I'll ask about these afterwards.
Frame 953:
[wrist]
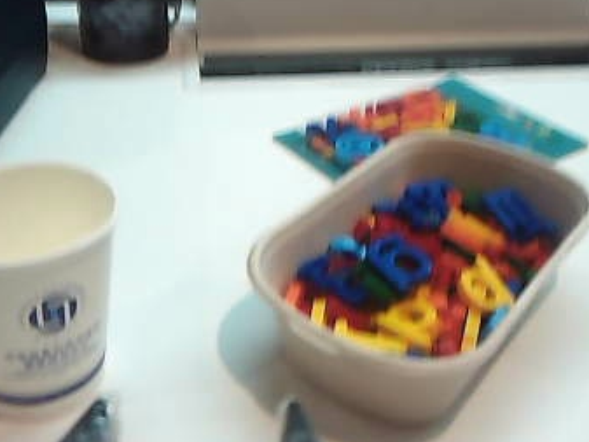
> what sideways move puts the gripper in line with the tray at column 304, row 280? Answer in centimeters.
Right 2.2 centimetres
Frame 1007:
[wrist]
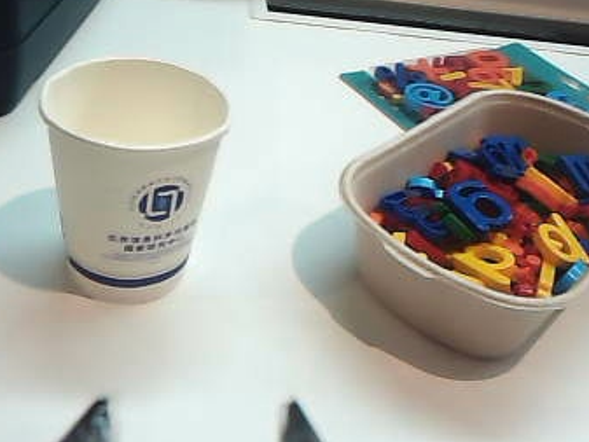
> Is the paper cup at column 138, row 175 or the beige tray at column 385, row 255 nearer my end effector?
The paper cup
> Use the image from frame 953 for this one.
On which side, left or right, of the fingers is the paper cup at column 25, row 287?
Left
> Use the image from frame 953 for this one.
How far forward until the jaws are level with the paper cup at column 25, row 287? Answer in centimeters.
About 15.6 centimetres
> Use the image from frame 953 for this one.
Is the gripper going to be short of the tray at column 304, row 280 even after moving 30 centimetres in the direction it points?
No
